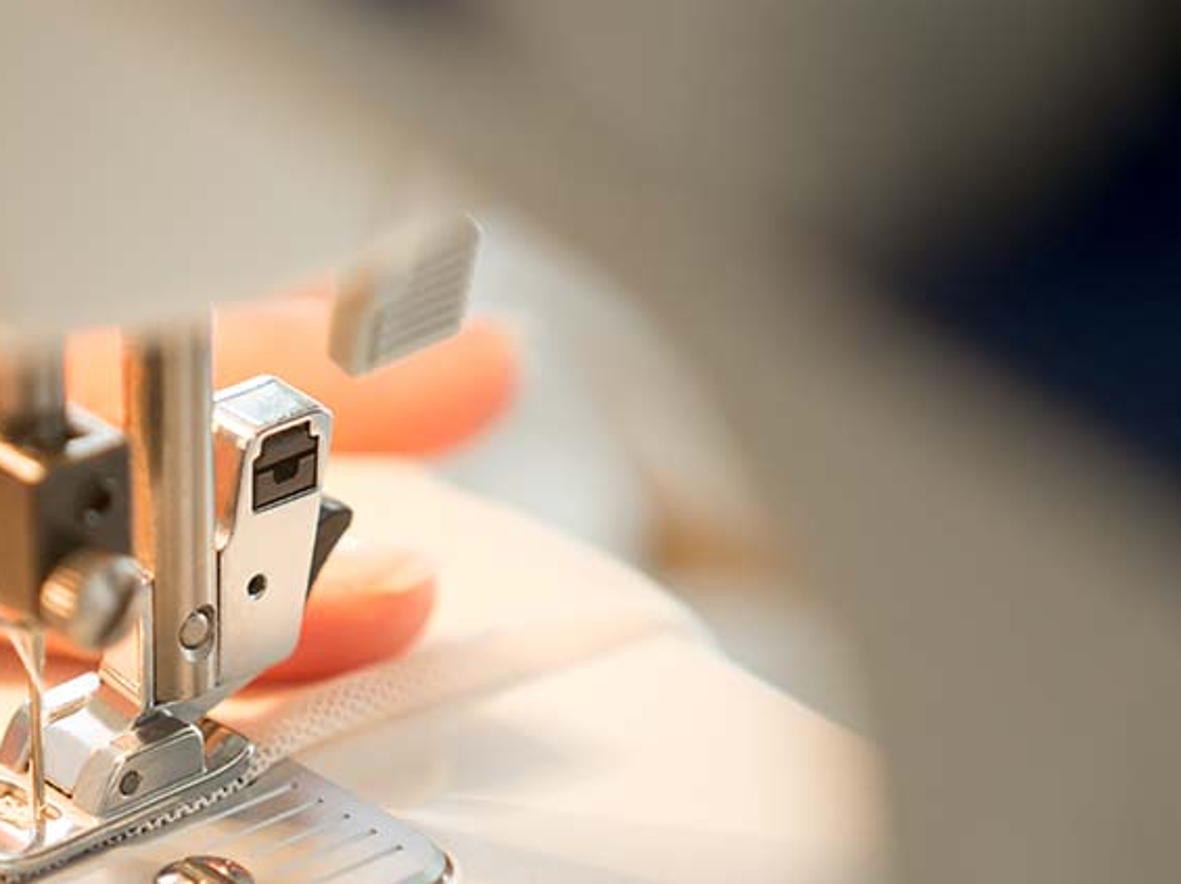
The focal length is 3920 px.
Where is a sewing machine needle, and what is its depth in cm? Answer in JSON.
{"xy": [32, 726], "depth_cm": 30.9}
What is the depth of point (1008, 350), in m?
0.20
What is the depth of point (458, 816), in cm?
31.8
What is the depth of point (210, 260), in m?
0.26
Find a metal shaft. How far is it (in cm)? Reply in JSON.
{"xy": [172, 504], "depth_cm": 30.0}
